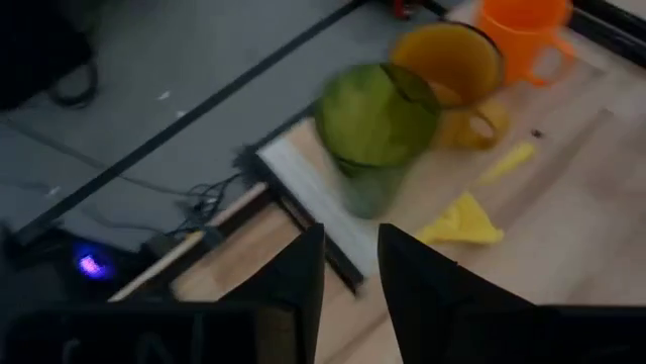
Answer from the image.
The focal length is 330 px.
The tumbler near (x=376, y=132) sideways from the fingers: how far? Report lengths in centimetres.
3.2 cm to the right
how far do I still have to push forward to be even with the tumbler near (x=376, y=132)
Report lengths in centimetres.
17.7 cm
Hand frame: the tumbler near (x=376, y=132)'s up/down offset from the tool axis? Report lengths in centimetres.
0.3 cm up
